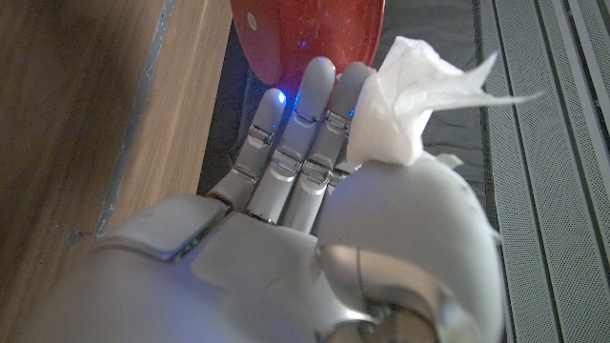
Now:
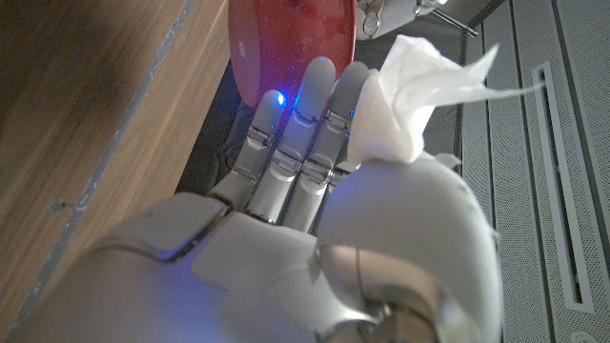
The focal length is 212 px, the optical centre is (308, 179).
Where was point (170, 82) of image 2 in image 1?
[169, 82]
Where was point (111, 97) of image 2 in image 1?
[109, 106]
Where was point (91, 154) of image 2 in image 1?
[99, 174]
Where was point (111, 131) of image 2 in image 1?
[117, 146]
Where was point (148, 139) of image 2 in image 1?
[157, 149]
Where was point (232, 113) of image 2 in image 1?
[238, 108]
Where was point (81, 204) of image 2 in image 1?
[100, 230]
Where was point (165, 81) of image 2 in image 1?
[164, 82]
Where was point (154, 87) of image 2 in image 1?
[154, 89]
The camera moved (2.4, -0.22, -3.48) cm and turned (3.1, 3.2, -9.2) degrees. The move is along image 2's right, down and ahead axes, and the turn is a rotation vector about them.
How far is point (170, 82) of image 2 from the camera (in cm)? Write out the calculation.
Match in image 1: (169, 82)
Lens distortion: small, but non-square pixels can throw off triangulation
Depth ≈ 34.4 cm
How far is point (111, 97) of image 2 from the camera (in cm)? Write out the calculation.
Match in image 1: (109, 106)
Lens distortion: small, but non-square pixels can throw off triangulation
Depth ≈ 23.8 cm
